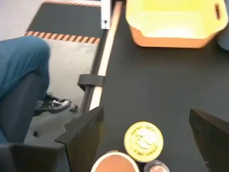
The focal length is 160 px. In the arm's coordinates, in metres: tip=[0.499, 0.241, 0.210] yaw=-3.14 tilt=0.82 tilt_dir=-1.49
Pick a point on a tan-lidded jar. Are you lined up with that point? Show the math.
Tan-lidded jar: at (116, 164)
Spot straight below the gripper: (148, 134)
Offset right in the image ≈ -0.040 m
Offset up in the image ≈ -0.033 m
Image right, in the arm's axes = (cos(yaw), sin(yaw)) = (cos(-3.14), sin(-3.14)) = (-1.000, -0.002)
Image up, in the arm's axes = (-sin(yaw), cos(yaw)) = (0.002, -1.000)
Move = offset right · image right + offset up · image up = -0.040 · (-1.000, -0.002) + (-0.033) · (0.002, -1.000) = (0.040, 0.033) m
Target = tip + move = (0.499, 0.241) + (0.040, 0.033) = (0.539, 0.274) m
Length of the move = √(0.040² + 0.033²) = 0.052 m
Lined up (within 0.02 m)? 0.052 ≥ 0.02, so no
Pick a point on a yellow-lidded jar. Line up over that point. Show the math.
Yellow-lidded jar: at (143, 140)
Spot straight below the gripper: (148, 134)
Offset right in the image ≈ -0.006 m
Offset up in the image ≈ -0.006 m
Image right, in the arm's axes = (cos(yaw), sin(yaw)) = (cos(-3.14), sin(-3.14)) = (-1.000, -0.002)
Image up, in the arm's axes = (-sin(yaw), cos(yaw)) = (0.002, -1.000)
Move = offset right · image right + offset up · image up = -0.006 · (-1.000, -0.002) + (-0.006) · (0.002, -1.000) = (0.006, 0.006) m
Target = tip + move = (0.499, 0.241) + (0.006, 0.006) = (0.505, 0.247) m
Length of the move = √(0.006² + 0.006²) = 0.008 m
Lined up to begin with (within 0.02 m)? 0.008 < 0.02, so yes
